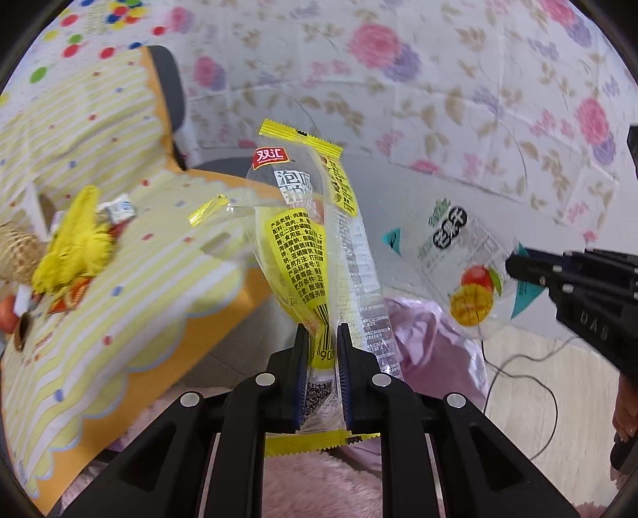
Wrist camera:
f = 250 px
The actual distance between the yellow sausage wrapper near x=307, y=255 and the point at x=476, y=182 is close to 0.508 m.
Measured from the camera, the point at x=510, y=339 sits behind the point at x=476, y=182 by 0.177 m.
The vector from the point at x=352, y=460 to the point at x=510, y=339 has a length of 0.694 m.
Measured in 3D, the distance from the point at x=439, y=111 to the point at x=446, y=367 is 0.493 m.
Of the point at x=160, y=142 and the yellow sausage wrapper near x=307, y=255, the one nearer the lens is the yellow sausage wrapper near x=307, y=255.
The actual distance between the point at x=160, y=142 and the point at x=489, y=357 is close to 1.025 m.
